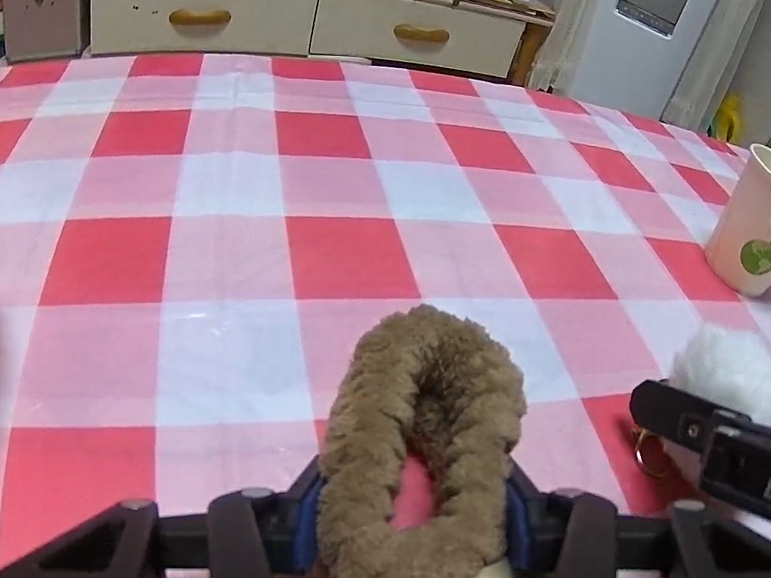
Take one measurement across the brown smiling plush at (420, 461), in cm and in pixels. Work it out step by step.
True span ~ 4.2 cm
Endpoints: (323, 447), (507, 475)
Span in the image = sqrt((507 - 323)**2 + (475 - 447)**2) = 186 px
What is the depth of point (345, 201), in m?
0.259
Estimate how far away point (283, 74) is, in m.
0.344
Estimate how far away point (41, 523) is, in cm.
12.5
